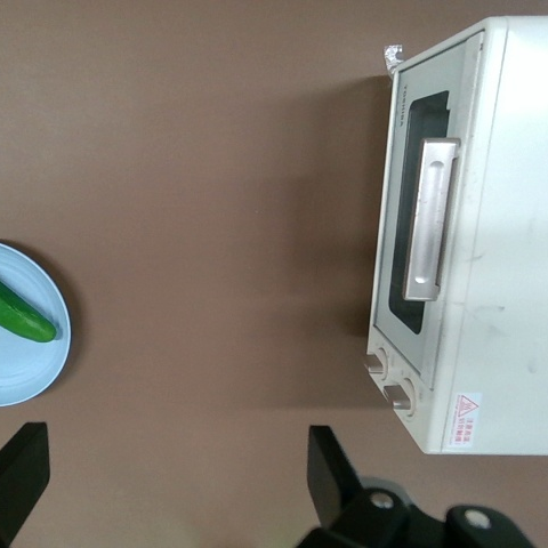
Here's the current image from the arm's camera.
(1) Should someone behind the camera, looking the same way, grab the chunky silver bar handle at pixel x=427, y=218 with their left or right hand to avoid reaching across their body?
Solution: Right.
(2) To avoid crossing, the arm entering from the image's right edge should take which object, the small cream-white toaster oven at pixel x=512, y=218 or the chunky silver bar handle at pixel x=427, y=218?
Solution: The small cream-white toaster oven.
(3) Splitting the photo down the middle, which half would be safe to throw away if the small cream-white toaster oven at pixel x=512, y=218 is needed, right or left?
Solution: Left.
